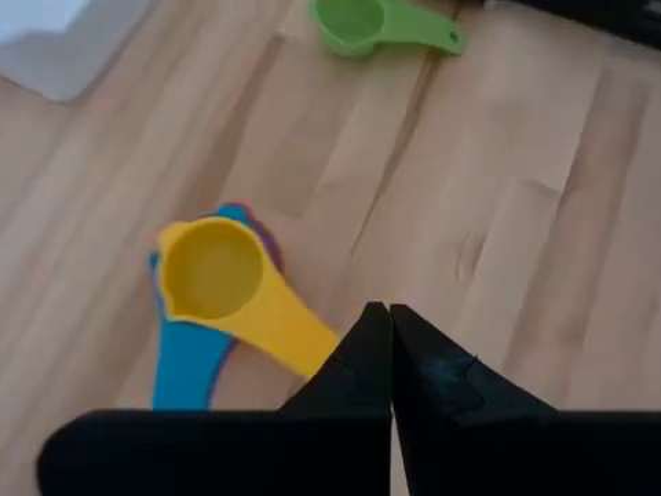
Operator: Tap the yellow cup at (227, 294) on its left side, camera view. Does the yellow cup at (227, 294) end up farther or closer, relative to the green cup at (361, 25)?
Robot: closer
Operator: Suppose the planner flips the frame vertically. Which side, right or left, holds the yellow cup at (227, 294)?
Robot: left
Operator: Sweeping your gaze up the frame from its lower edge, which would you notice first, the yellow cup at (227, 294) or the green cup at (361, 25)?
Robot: the yellow cup
